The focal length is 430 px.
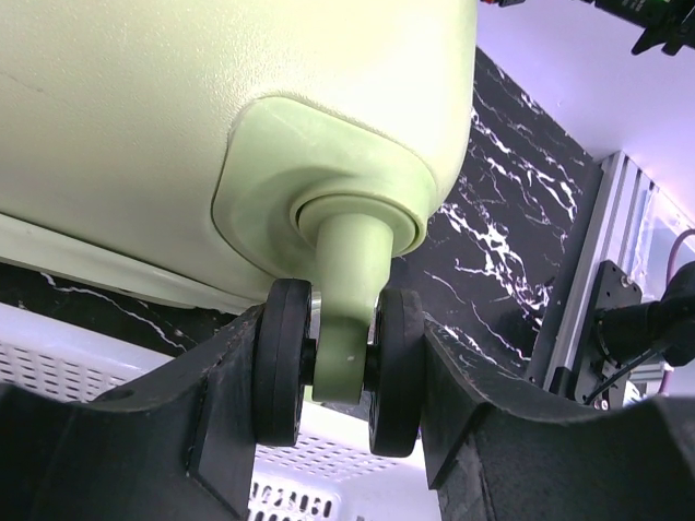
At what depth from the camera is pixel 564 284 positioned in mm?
498

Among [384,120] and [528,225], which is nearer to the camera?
[384,120]

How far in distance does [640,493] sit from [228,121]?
0.390 feet

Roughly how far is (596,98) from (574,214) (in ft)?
0.63

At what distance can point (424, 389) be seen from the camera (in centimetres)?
7.9

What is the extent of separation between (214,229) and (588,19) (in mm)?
601

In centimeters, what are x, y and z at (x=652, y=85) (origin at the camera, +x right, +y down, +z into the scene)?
(40.4, -23.1, 55.9)

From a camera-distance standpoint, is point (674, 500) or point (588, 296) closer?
point (674, 500)

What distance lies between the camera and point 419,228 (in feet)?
0.42

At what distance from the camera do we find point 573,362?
17.92 inches

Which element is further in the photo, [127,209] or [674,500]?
[127,209]

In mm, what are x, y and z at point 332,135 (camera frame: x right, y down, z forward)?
(-4, -35, 119)

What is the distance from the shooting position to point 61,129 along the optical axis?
121mm

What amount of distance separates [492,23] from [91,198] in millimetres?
612

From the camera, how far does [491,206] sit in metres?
0.48

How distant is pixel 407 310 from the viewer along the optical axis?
0.12 metres

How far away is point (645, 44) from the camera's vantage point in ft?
1.02
